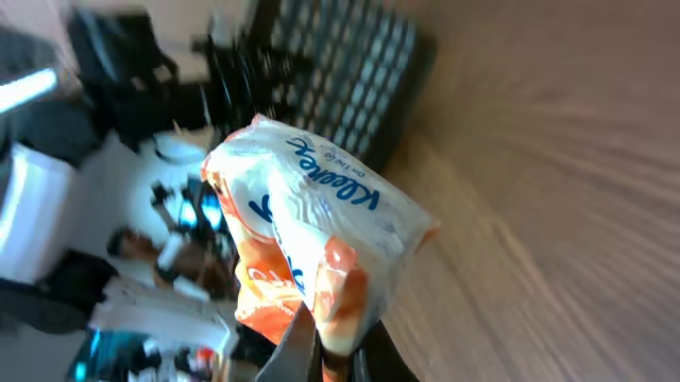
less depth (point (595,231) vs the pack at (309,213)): pack at (309,213)
